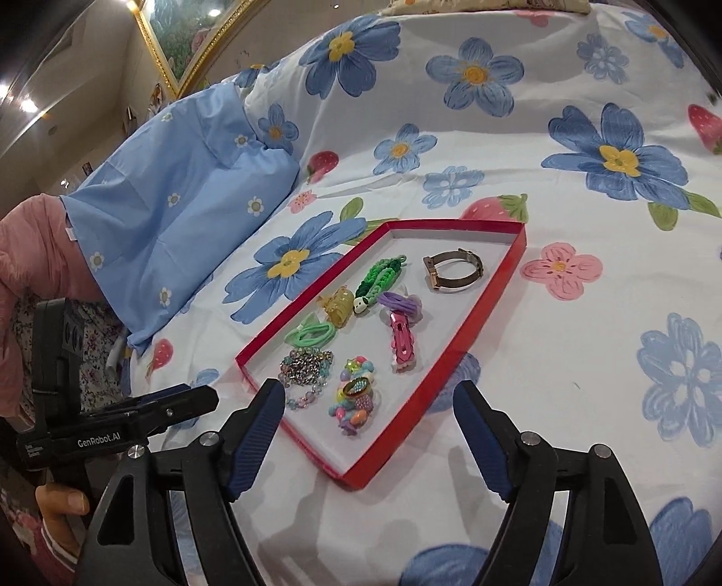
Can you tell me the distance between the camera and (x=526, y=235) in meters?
0.265

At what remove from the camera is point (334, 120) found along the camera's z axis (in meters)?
0.539

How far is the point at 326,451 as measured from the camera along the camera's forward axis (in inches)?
7.21

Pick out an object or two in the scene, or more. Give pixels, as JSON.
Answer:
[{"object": "ring", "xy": [358, 387]}]

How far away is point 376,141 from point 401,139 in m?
0.068

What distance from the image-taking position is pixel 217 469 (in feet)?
0.205

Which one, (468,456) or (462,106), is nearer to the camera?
(468,456)

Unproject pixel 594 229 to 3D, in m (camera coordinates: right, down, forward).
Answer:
(0.246, -0.087, 0.216)

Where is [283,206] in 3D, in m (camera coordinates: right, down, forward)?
(-0.214, -0.263, 0.656)

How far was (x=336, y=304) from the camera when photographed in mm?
288

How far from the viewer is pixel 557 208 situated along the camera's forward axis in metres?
0.262

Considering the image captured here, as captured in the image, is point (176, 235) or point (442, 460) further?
point (176, 235)

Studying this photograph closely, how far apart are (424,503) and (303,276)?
1.107 ft

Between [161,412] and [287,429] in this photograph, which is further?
[287,429]

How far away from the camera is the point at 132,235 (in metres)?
0.524

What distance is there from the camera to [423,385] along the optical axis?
0.165m

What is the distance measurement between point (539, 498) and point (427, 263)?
9.67 inches

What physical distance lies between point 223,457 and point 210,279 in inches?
23.55
